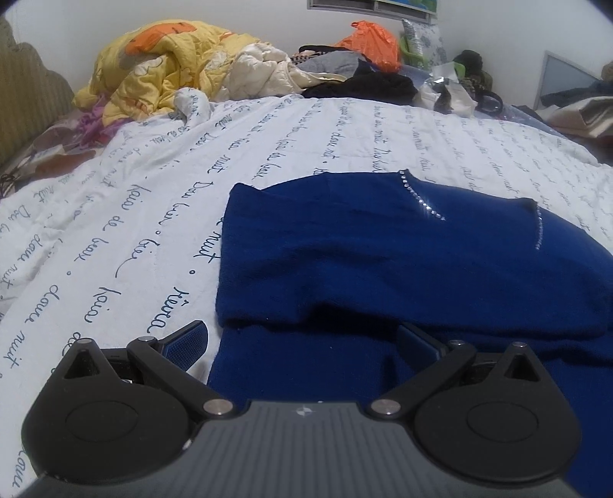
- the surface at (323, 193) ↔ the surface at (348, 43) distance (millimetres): 1330
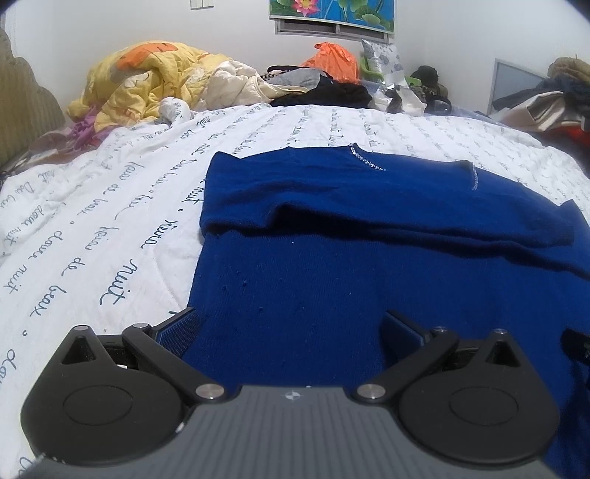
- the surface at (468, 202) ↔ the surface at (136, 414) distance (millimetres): 308
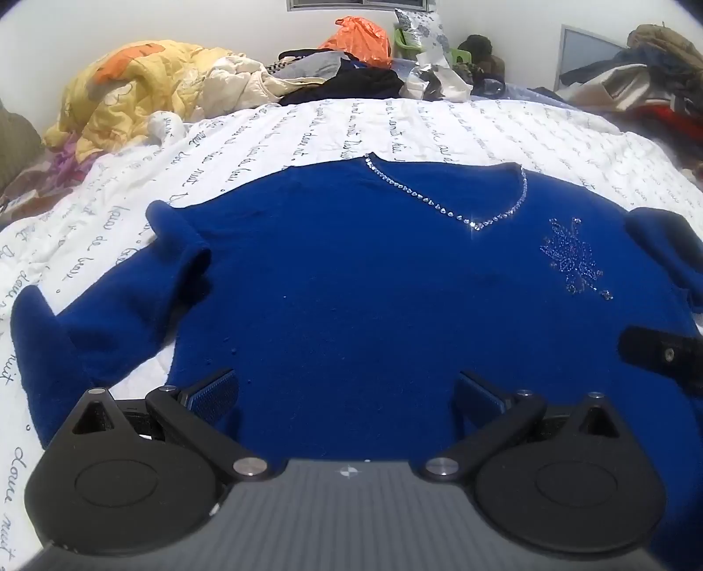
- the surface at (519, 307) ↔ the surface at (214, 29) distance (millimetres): 2286
